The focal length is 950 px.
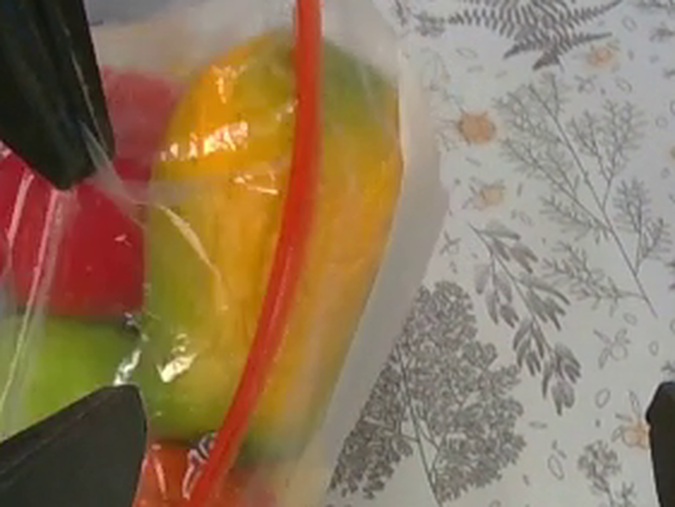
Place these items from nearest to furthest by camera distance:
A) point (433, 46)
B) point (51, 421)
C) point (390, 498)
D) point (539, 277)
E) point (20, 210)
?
1. point (51, 421)
2. point (20, 210)
3. point (390, 498)
4. point (539, 277)
5. point (433, 46)

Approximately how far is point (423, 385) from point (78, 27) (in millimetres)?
275

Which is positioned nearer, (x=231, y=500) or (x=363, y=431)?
(x=231, y=500)

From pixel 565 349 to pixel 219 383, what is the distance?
0.848 ft

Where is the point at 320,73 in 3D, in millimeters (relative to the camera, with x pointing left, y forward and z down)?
(4, 218, -41)

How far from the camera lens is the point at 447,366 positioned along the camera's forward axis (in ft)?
1.44

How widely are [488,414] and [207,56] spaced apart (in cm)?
24.6

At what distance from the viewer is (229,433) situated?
0.20m

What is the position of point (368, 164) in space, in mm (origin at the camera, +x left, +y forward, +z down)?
(-8, 224, -21)

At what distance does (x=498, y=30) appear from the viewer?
0.54 m

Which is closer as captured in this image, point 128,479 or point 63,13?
point 128,479

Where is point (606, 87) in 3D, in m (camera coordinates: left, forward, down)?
(-0.145, 0.504, -0.089)

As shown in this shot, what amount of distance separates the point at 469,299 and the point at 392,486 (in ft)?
0.32

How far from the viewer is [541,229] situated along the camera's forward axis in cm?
46.6

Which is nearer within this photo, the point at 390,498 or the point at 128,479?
the point at 128,479

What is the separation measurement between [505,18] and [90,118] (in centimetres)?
38.3

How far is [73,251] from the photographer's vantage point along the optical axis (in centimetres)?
22.9

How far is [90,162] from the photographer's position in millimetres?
215

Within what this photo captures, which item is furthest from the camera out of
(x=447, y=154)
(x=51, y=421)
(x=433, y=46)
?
(x=433, y=46)

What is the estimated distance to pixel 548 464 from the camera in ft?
1.32

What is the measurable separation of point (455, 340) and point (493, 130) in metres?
0.12

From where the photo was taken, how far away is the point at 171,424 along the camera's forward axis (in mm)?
211

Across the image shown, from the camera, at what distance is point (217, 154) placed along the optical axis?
21.8 cm
